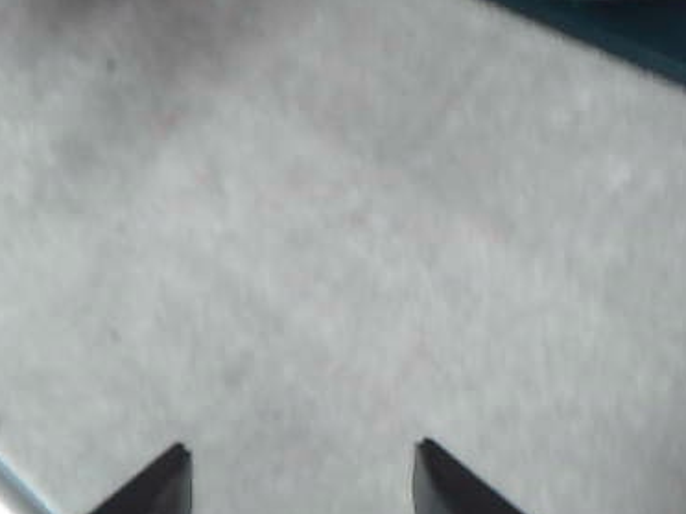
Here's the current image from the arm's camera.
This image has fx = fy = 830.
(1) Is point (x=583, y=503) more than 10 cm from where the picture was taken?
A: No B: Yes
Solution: B: Yes
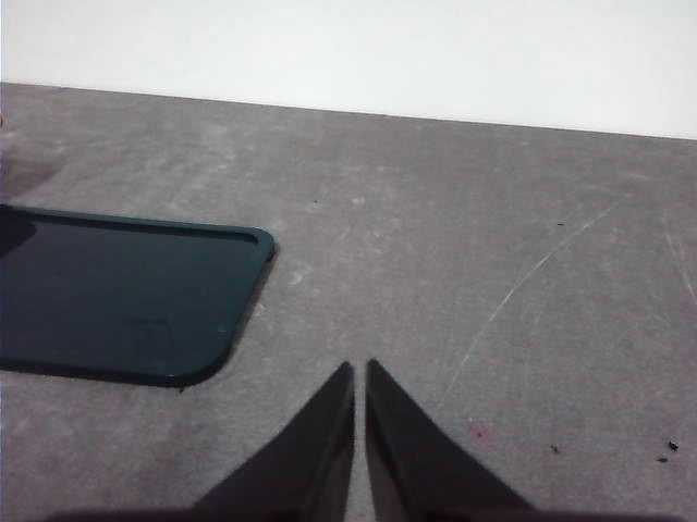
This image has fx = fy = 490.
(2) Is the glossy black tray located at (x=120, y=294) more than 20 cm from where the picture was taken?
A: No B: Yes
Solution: B: Yes
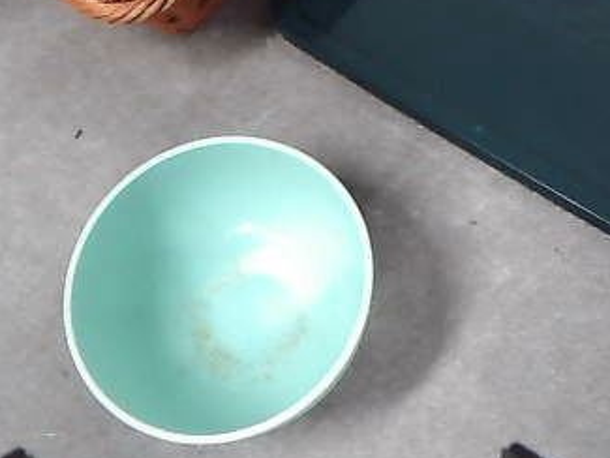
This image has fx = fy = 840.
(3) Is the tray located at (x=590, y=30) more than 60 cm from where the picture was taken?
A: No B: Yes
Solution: A: No
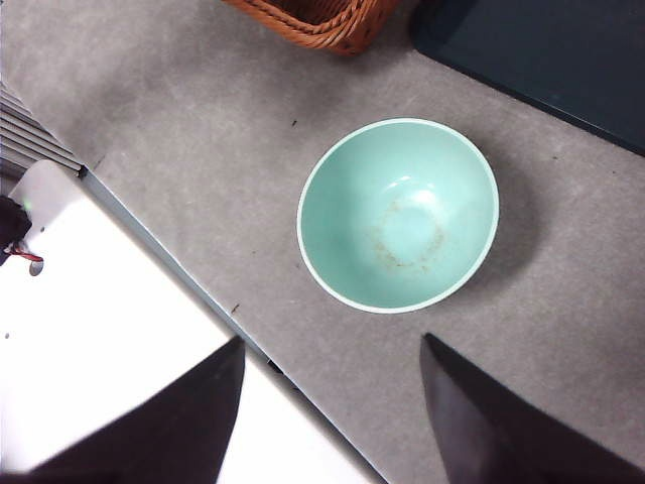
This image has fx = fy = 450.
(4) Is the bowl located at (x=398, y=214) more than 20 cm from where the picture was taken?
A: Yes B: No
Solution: A: Yes
